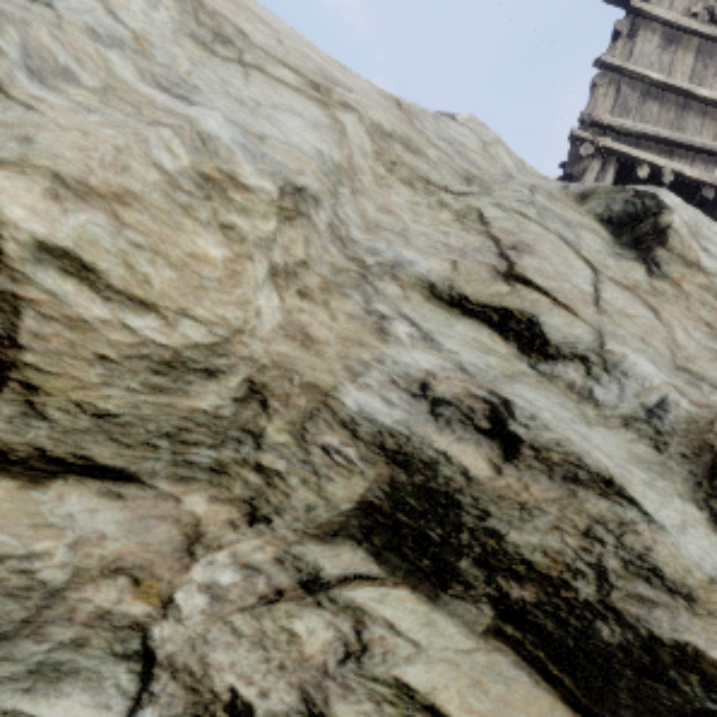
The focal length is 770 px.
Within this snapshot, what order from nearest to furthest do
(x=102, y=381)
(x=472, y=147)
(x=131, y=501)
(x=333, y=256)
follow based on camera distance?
1. (x=102, y=381)
2. (x=131, y=501)
3. (x=333, y=256)
4. (x=472, y=147)

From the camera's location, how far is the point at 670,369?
329cm

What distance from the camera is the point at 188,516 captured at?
2.61 meters

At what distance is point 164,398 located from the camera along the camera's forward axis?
2.47m

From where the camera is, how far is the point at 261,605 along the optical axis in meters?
2.55

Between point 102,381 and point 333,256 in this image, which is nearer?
point 102,381

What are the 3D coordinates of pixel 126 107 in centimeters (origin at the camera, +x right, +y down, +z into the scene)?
(-68, -77, 265)

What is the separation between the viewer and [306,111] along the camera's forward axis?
3.46 metres

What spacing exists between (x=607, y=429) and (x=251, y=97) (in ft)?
6.40

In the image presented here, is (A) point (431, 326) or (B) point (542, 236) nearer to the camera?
(A) point (431, 326)

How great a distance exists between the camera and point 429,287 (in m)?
3.32

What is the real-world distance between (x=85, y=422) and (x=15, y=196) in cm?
62

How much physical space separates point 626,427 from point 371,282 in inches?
47.8

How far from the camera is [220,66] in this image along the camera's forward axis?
3.37 meters

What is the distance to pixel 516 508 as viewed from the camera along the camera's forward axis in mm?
2601

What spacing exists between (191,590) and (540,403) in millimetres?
1348

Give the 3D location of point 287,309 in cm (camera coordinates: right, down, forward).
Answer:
(-23, -17, 289)

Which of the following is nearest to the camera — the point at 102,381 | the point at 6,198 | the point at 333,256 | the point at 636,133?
the point at 6,198

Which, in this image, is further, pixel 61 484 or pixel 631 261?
pixel 631 261

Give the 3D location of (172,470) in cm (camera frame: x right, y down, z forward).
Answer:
(-57, 37, 264)

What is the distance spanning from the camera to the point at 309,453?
9.11ft

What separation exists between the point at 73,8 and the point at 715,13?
11595 millimetres

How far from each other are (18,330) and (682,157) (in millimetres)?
11444
